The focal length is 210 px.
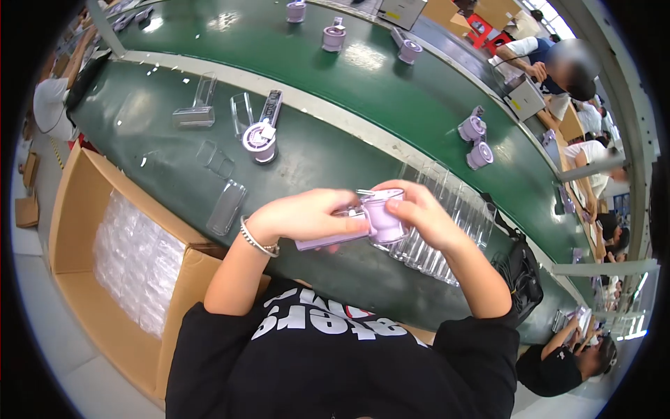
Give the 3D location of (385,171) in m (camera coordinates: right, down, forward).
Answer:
(0.094, -0.078, 0.423)

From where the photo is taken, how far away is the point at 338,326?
0.794 ft

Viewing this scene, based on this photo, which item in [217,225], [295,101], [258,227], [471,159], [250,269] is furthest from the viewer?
[471,159]

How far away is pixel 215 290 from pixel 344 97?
45.9 cm

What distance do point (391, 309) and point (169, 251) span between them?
1.815 feet

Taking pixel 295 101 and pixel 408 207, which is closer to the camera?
pixel 408 207

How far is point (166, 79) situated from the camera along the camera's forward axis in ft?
1.121

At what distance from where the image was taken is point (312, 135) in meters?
0.399

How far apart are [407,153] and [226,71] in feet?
1.544

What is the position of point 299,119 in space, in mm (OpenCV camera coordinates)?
(-80, -183, 399)

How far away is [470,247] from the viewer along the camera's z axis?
24.1 centimetres

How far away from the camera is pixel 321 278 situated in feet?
1.240

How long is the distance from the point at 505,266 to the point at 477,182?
243mm

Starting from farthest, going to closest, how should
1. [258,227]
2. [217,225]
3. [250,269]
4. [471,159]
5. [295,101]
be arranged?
1. [471,159]
2. [295,101]
3. [217,225]
4. [250,269]
5. [258,227]

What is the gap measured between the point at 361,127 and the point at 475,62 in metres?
0.700

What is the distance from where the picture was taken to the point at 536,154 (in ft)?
1.875

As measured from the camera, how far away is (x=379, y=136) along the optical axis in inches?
16.76

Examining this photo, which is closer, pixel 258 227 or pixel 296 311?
pixel 258 227

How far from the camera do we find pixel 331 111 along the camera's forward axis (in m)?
0.418

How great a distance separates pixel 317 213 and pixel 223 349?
0.201 m

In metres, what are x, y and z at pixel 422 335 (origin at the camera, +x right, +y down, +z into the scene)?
(0.192, 0.289, 0.405)

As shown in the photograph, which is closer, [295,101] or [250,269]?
[250,269]

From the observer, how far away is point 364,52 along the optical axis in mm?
467
